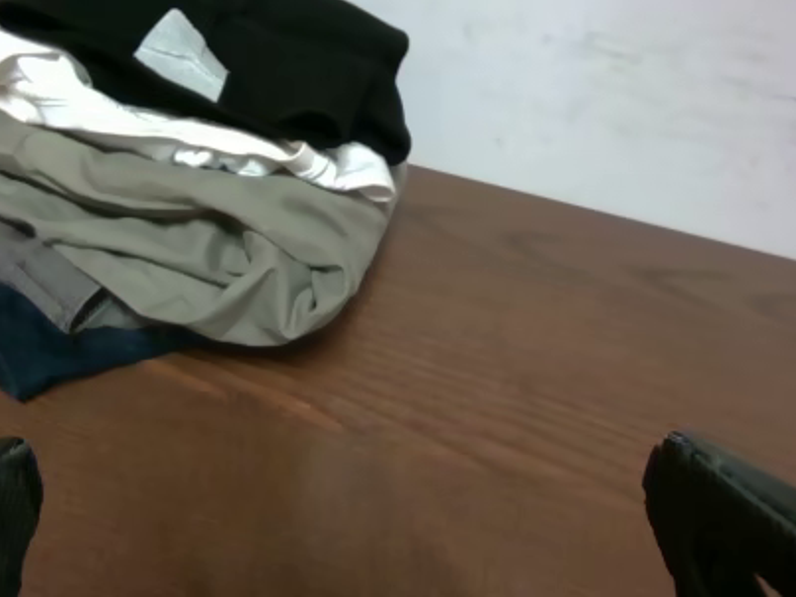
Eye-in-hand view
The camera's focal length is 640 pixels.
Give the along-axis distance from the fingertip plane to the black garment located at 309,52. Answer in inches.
13.0 inches
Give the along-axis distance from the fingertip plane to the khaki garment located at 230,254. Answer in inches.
8.1 inches
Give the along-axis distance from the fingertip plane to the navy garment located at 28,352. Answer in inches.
7.1 inches
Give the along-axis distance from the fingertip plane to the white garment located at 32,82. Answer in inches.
10.8 inches
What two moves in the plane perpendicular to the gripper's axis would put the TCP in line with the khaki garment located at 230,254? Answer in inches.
left 2.2 inches; down 2.7 inches
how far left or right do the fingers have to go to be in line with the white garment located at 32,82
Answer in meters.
left 0.168 meters
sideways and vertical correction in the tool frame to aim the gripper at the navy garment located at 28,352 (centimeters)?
left 15.2 centimeters; down 11.0 centimeters
